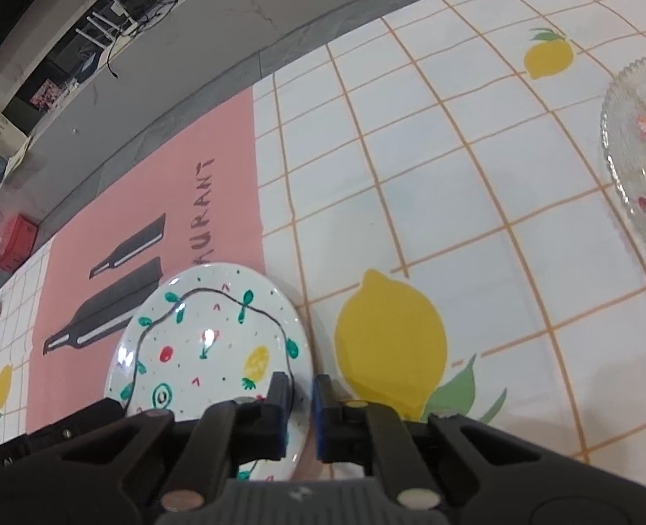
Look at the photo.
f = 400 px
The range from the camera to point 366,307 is 0.176 m.
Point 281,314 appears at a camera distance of 0.178 m.
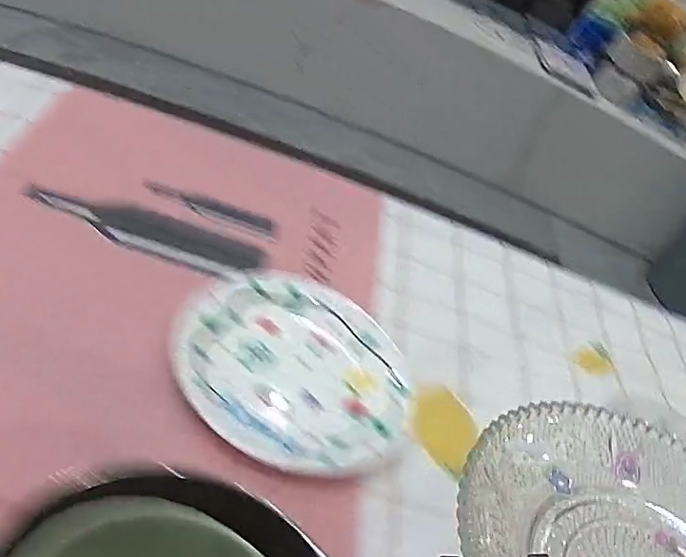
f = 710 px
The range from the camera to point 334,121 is 1.613 m.
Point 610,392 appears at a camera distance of 0.535 m.
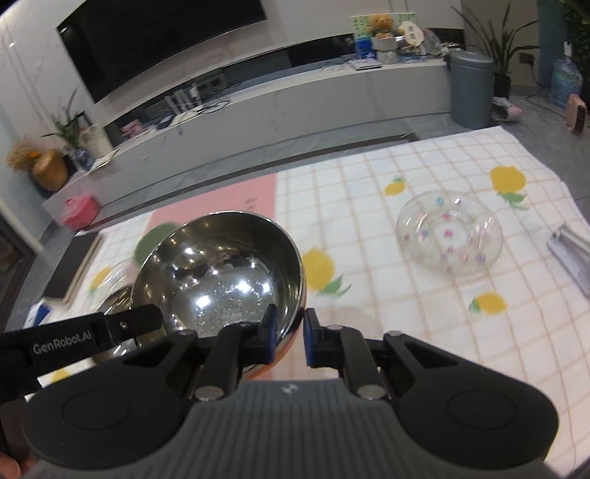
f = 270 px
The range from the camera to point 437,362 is 0.069 m.
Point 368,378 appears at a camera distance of 0.062 m.
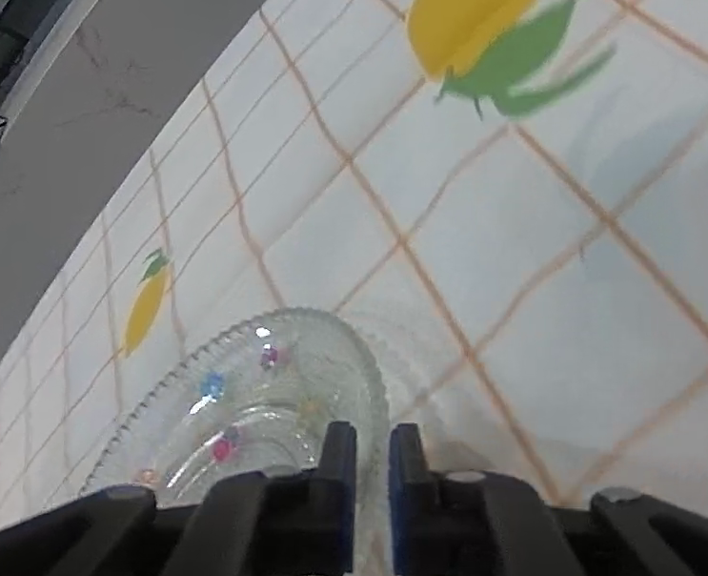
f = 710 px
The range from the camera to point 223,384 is 0.191 m.
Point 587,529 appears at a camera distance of 0.083 m.
